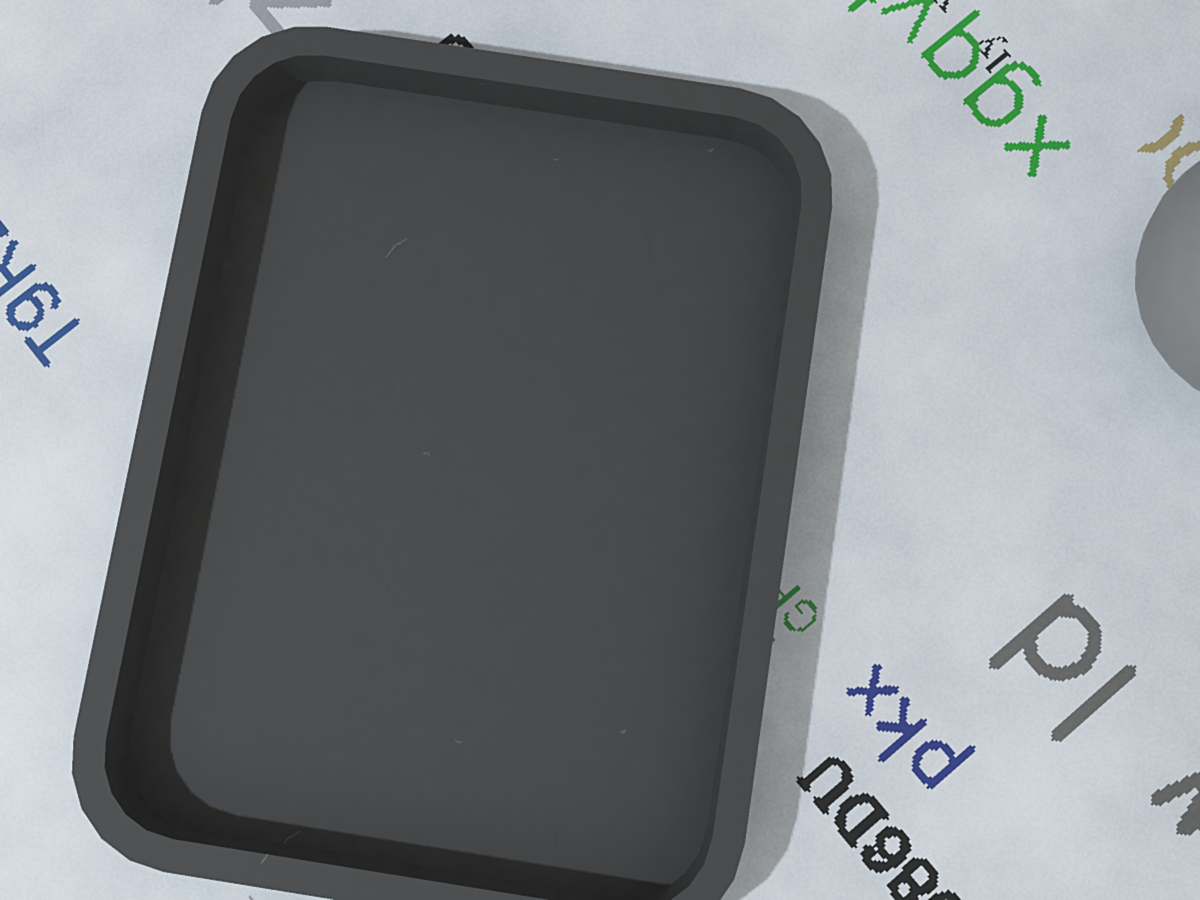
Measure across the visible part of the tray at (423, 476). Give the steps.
True size ≈ 15.8 cm
Opposite edges: (135, 434), (787, 531)
Size in pixels = √((787 - 135)² + (531 - 434)²) = 659 px
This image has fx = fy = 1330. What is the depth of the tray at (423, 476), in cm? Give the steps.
Depth = focal length · true size / size in pixels = 1330 · 15.8 / 659 = 31.9 cm
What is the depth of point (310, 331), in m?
0.337
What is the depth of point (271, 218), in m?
0.341
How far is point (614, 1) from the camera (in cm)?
35.2
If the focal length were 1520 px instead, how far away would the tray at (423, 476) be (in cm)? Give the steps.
Depth = focal length · true size / size in pixels = 1520 · 15.8 / 659 = 36.4 cm
